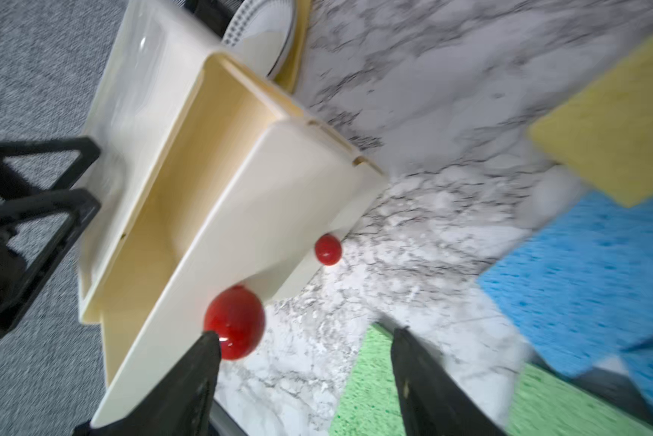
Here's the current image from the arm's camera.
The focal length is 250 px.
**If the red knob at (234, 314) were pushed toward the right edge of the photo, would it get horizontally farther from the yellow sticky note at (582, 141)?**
No

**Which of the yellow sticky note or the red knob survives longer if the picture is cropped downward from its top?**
The red knob

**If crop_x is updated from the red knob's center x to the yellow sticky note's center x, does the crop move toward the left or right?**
Right

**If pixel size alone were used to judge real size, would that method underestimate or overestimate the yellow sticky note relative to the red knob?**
Underestimate

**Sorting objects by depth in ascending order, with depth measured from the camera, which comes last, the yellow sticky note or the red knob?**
The yellow sticky note

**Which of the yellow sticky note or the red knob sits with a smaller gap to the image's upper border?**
The yellow sticky note

